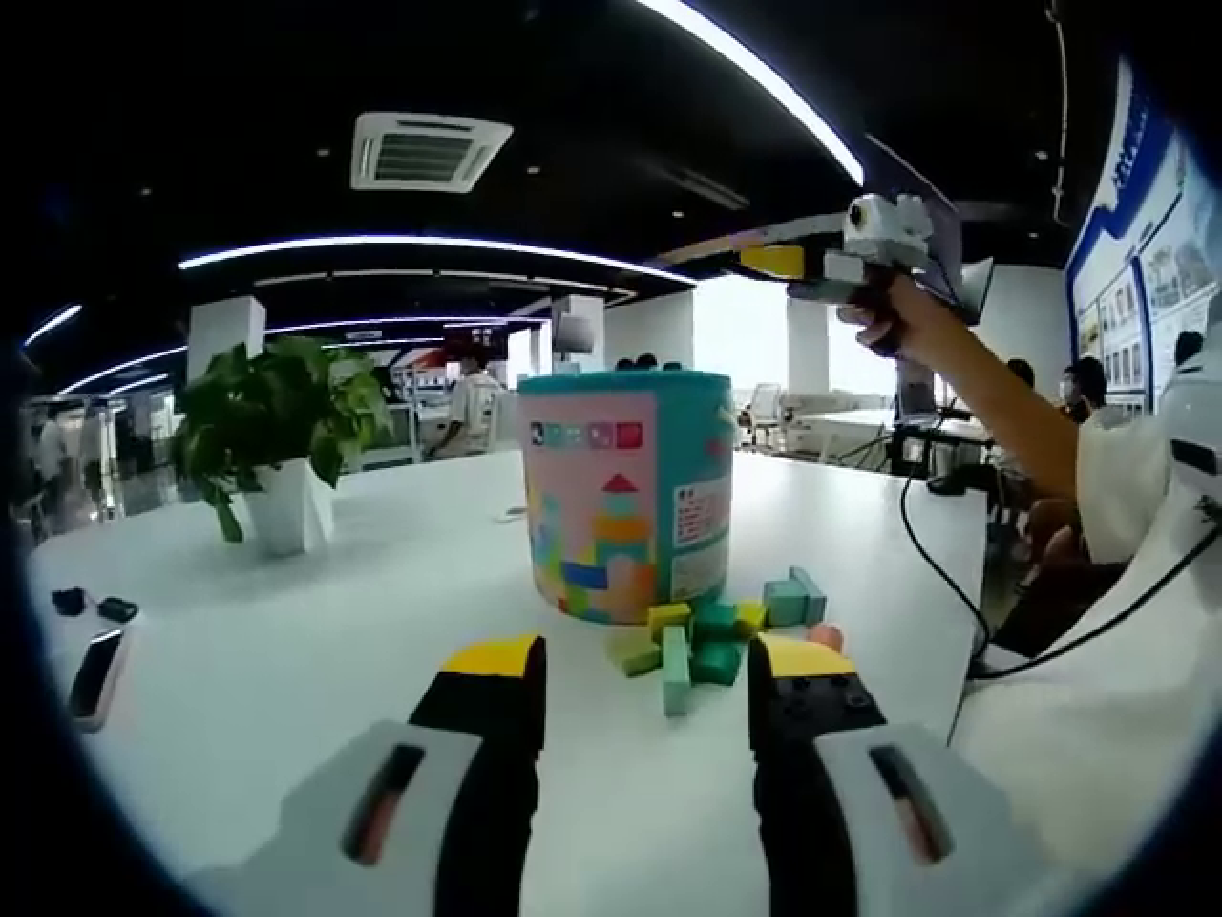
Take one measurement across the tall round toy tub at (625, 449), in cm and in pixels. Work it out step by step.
True size ~ 17.1 cm
Opposite edges: (528, 504), (730, 489)
Size in the image = sqrt((730 - 528)**2 + (504 - 489)**2) = 203 px
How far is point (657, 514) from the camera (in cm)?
30.1
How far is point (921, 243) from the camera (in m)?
0.25
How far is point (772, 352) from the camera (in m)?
5.07
